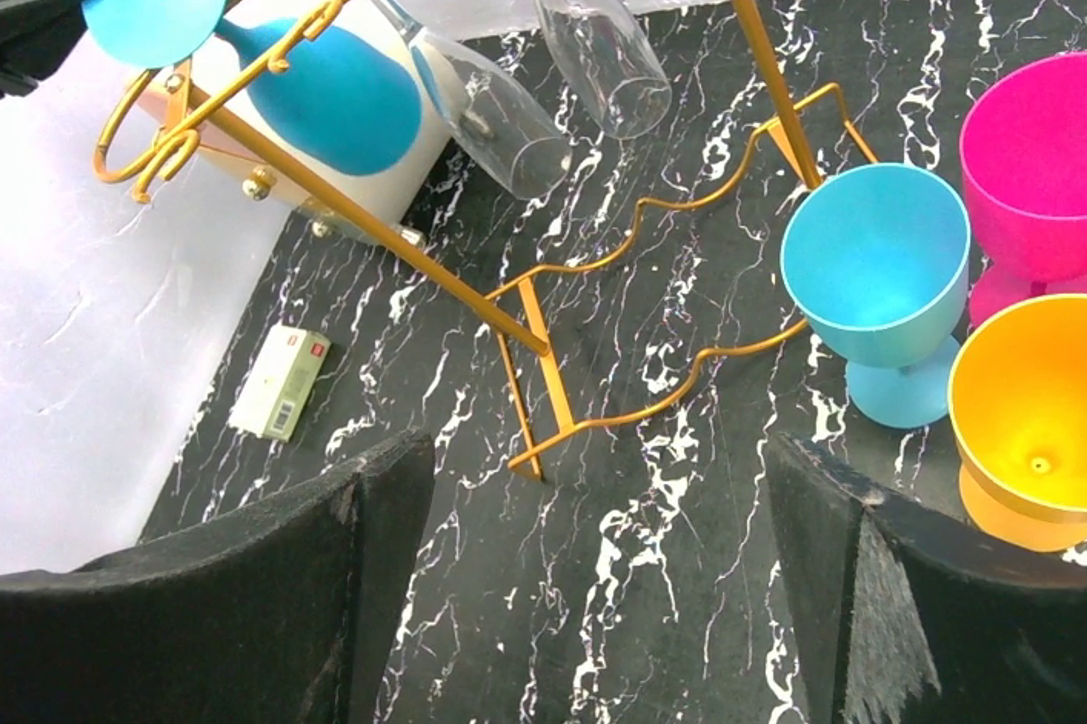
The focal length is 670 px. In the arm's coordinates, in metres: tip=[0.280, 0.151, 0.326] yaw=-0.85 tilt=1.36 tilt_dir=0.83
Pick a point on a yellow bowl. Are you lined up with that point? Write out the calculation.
Yellow bowl: at (1080, 388)
Spot straight below the gripper: (849, 597)
Offset right in the picture ≈ 0.131 m
Offset up in the picture ≈ 0.069 m
Picture right, in the arm's axes = (cos(yaw), sin(yaw)) = (cos(-0.85), sin(-0.85)) = (0.660, -0.751)
Picture up, in the arm's axes = (-sin(yaw), cos(yaw)) = (0.751, 0.660)
Move = offset right * picture right + offset up * picture up = 0.131 * (0.660, -0.751) + 0.069 * (0.751, 0.660) = (0.138, -0.053) m
Goal = tip + move = (0.280, 0.151) + (0.138, -0.053) = (0.418, 0.098) m
Length of the move = sqrt(0.138^2 + (-0.053)^2) = 0.148 m
Lined up (within 0.02 m)? 0.148 >= 0.02, so no
